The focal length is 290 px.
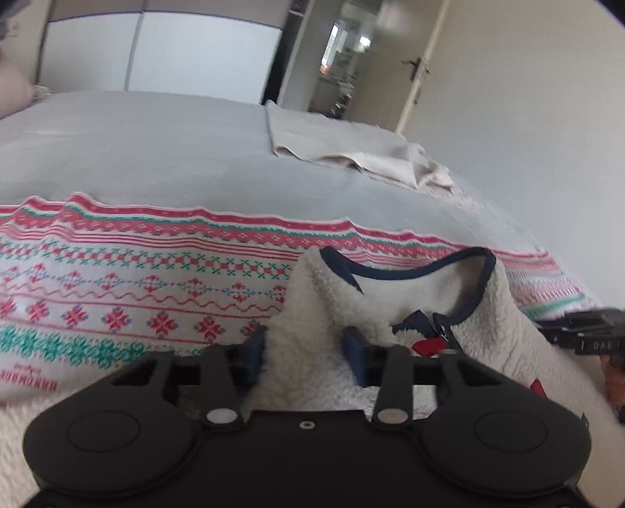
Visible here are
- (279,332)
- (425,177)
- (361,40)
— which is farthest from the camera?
(361,40)

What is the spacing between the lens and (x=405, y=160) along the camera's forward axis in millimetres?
556

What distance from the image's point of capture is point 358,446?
2.01 inches

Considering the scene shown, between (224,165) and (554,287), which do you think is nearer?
(224,165)

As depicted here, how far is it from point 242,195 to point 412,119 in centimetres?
182.5

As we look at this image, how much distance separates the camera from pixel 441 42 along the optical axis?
1.316m

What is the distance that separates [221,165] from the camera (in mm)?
349

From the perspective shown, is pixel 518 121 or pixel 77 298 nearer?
pixel 77 298

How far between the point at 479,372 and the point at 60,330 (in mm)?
191

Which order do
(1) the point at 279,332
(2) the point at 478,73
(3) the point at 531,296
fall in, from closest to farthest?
1. (1) the point at 279,332
2. (3) the point at 531,296
3. (2) the point at 478,73

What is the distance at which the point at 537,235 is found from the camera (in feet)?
3.384

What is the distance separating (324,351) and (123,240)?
6.37 inches

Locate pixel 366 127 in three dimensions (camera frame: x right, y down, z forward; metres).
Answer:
(0.242, -0.543, 1.045)

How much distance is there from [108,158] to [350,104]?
2.463m

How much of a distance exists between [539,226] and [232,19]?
1.935 metres

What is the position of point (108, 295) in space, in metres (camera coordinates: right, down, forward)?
(-0.116, 0.019, 0.142)

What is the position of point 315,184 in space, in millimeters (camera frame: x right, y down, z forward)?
(12, -105, 374)

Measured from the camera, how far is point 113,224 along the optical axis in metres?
0.191

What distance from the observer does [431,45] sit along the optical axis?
134.1cm

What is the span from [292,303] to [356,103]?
2.504 m

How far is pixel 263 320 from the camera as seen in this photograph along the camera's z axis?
0.169 m

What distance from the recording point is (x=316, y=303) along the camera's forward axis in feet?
0.480

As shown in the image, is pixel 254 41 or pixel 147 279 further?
pixel 254 41
